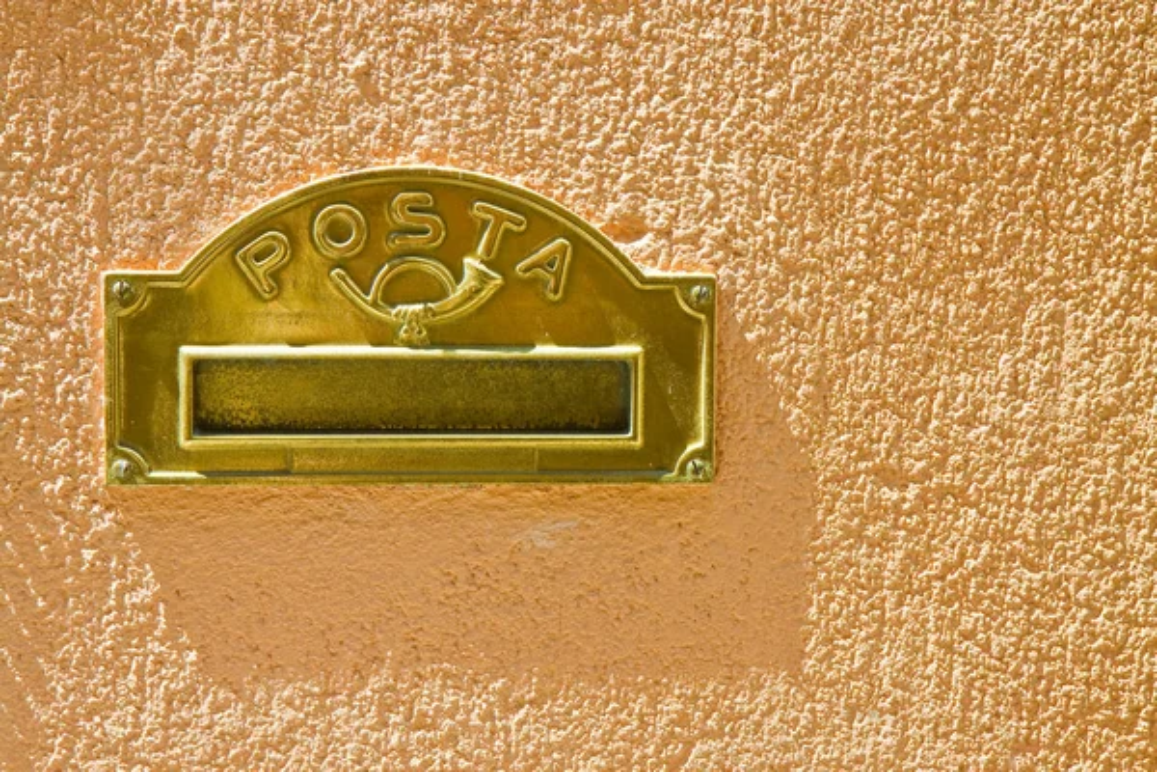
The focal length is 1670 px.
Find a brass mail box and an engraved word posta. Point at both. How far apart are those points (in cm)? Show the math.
Brass mail box: at (405, 348), depth ~ 80.2 cm
Engraved word posta: at (409, 244), depth ~ 80.0 cm
Offset in the image plane ~ 5.0 cm
Depth offset = 80.2 - 80.0 = 0.2 cm
Distance = sqrt(offset in the image plane**2 + depth offset**2) = sqrt(5.0**2 + 0.2**2) = 5.0 cm
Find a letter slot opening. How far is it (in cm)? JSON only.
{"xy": [407, 392], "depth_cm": 80.3}
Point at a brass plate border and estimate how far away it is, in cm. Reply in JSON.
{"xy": [137, 300], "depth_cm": 79.2}
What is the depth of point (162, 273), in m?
0.793
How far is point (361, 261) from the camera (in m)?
0.801
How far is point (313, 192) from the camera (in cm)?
79.2
